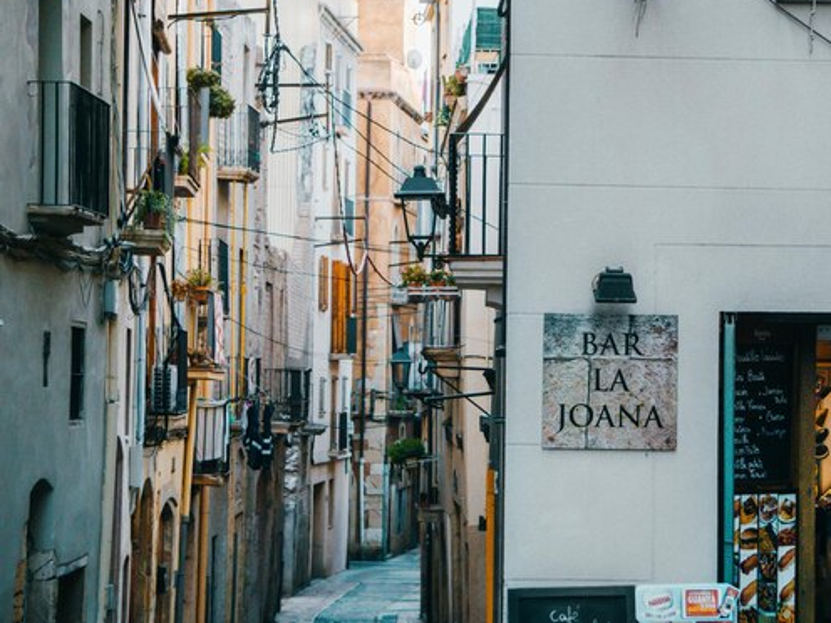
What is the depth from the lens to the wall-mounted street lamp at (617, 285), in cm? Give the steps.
Edges: (592, 288), (634, 288)
Real span parallel to the image plane ≈ 24.5 cm
Span in the image = 634 − 592 = 42 px
Focal length ≈ 1800 px
Distance = focal length × real span / span in the image = 1800 × 24.5 / 42 = 1050.0 cm
